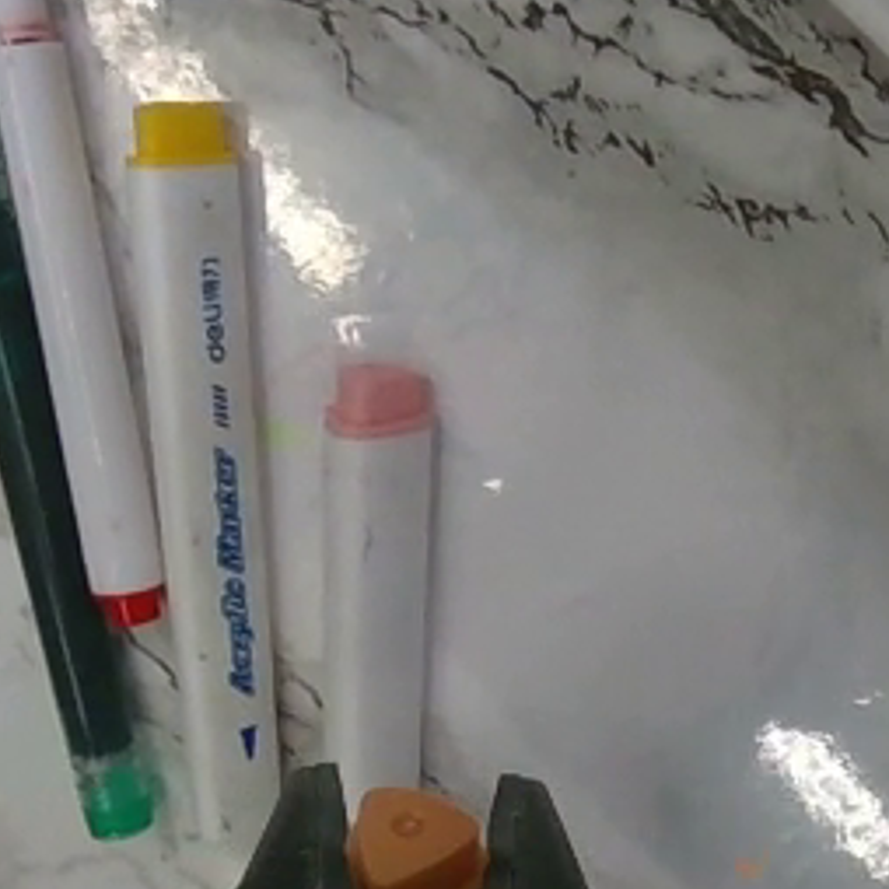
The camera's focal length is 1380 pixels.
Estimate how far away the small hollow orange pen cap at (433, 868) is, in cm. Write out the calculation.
Actual size ≈ 1.1 cm
Edges: (351, 868), (484, 868)
Apparent size = 484 - 351 = 133 px
Distance from the camera = focal length * actual size / apparent size = 1380 * 1.1 / 133 = 11.4 cm
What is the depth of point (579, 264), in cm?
15.8
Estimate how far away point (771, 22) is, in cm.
14.4
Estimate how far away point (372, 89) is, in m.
0.16
